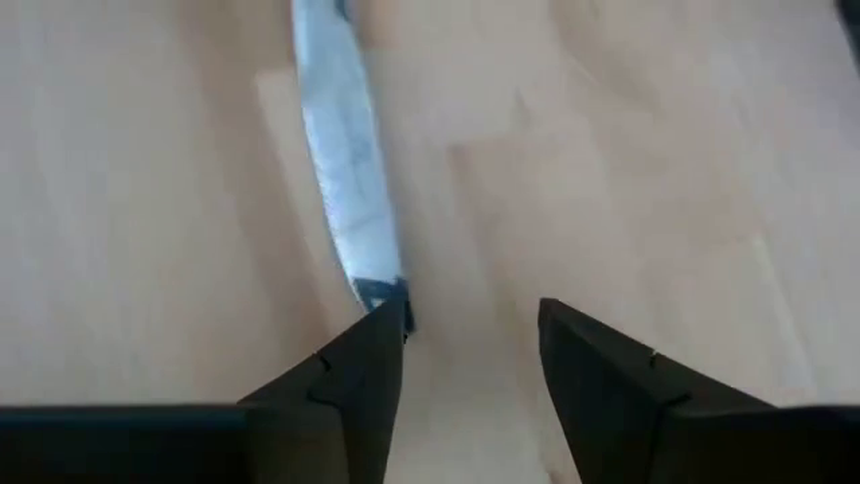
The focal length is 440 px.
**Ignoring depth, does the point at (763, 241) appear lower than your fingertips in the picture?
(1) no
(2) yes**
(1) no

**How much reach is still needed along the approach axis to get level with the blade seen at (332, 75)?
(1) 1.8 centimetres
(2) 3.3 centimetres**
(2) 3.3 centimetres

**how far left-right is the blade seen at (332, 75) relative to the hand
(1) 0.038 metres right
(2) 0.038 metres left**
(2) 0.038 metres left

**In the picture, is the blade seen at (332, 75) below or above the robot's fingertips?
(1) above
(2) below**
(1) above

